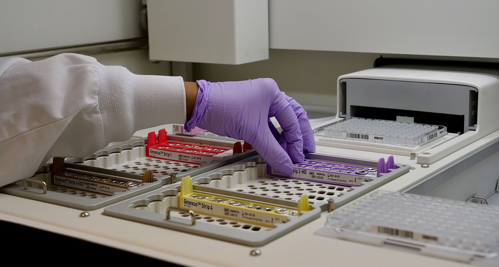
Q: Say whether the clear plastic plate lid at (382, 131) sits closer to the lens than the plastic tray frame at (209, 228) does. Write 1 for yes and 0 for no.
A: 0
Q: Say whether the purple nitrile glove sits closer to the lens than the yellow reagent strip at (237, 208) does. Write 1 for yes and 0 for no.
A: 0
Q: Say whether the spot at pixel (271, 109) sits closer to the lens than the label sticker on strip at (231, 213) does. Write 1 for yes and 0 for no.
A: 0
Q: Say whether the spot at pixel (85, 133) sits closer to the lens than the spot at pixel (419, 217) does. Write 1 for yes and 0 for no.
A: 0
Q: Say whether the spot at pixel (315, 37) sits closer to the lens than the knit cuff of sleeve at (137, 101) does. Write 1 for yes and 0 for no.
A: 0
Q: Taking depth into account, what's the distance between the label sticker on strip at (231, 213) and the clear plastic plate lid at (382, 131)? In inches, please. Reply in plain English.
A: Straight-line distance, the label sticker on strip at (231, 213) to the clear plastic plate lid at (382, 131): 10 in.
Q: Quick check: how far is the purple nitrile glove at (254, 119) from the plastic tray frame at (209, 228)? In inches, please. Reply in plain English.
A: The 3D distance between the purple nitrile glove at (254, 119) and the plastic tray frame at (209, 228) comes to 8 in.
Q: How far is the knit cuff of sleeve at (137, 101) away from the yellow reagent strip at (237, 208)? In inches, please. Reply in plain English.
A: The vector from the knit cuff of sleeve at (137, 101) to the yellow reagent strip at (237, 208) has a length of 6 in.
